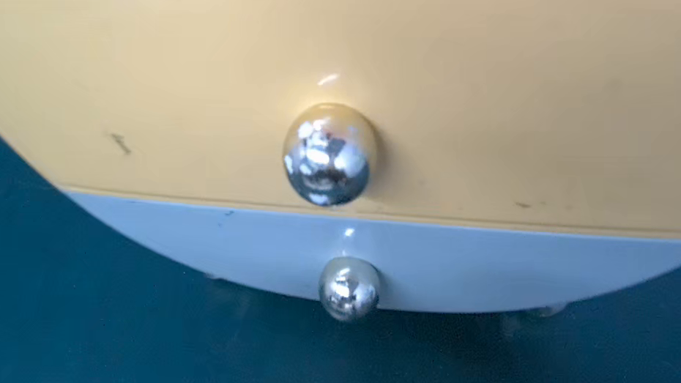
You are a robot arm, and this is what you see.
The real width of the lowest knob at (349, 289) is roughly 2 cm.
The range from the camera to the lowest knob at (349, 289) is 15 cm.
